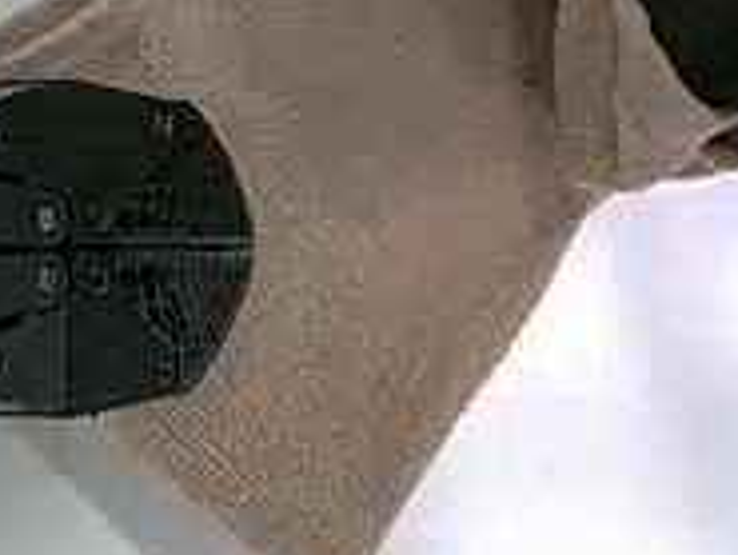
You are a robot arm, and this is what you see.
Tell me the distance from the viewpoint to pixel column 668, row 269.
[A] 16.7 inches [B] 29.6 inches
[A] 16.7 inches
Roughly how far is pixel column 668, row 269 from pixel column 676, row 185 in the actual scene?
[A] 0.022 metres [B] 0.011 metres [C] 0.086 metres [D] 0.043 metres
[D] 0.043 metres
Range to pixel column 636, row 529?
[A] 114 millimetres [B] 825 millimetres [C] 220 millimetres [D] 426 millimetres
[D] 426 millimetres
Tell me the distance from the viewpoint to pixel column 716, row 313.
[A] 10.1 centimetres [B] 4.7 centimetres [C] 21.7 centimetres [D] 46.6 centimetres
[D] 46.6 centimetres
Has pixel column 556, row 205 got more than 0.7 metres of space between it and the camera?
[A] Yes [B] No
[B] No
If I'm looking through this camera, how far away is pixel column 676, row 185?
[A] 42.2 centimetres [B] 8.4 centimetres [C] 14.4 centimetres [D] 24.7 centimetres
[A] 42.2 centimetres
